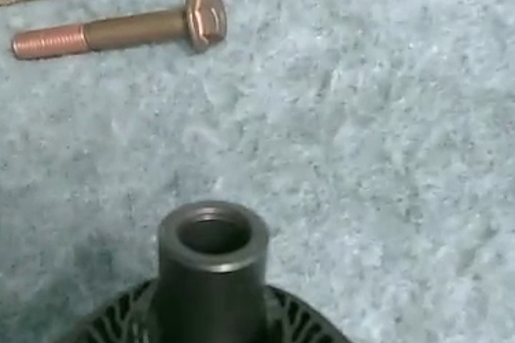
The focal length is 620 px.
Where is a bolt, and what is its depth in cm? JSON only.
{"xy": [121, 30], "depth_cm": 21.0}
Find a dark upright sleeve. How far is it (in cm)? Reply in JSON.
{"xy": [212, 298], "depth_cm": 10.7}
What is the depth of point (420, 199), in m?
0.174
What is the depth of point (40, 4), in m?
0.230
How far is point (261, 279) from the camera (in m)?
0.112
